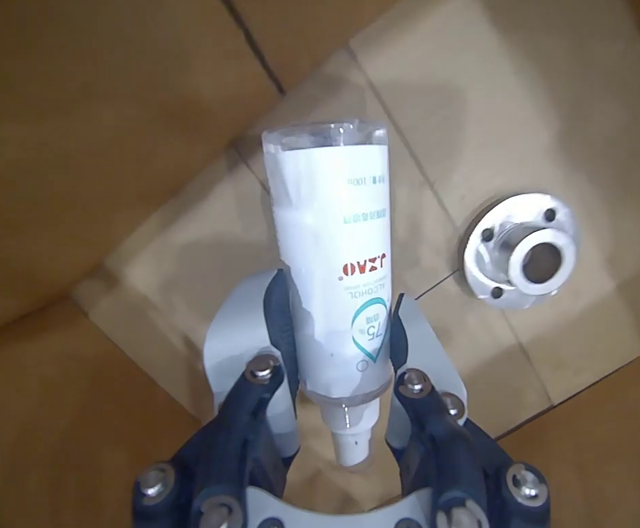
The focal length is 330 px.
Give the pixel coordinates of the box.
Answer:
(54, 110)

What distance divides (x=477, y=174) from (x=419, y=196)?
28 millimetres

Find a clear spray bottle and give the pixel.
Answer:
[332, 226]

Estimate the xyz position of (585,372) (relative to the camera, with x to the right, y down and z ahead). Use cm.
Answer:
(15.2, 6.1, 16.7)

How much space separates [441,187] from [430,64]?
1.98 inches

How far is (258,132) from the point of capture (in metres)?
0.150

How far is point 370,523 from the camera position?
54 mm

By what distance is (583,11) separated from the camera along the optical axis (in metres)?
0.131

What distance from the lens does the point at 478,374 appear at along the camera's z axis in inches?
6.83

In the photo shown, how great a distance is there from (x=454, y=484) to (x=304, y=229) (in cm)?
7.8

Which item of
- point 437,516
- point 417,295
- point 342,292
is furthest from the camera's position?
point 417,295

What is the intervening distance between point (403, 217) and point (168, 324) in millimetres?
132

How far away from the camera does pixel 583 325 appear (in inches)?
6.42

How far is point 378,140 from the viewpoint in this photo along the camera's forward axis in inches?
3.96

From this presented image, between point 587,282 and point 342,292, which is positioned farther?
point 587,282

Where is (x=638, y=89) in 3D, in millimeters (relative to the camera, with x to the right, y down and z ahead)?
(142, -80, 136)

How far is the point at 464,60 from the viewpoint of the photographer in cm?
14.0

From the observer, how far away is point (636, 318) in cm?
15.9

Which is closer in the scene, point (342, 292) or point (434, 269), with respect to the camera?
point (342, 292)

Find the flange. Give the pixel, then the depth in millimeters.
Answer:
[518, 250], 137 millimeters
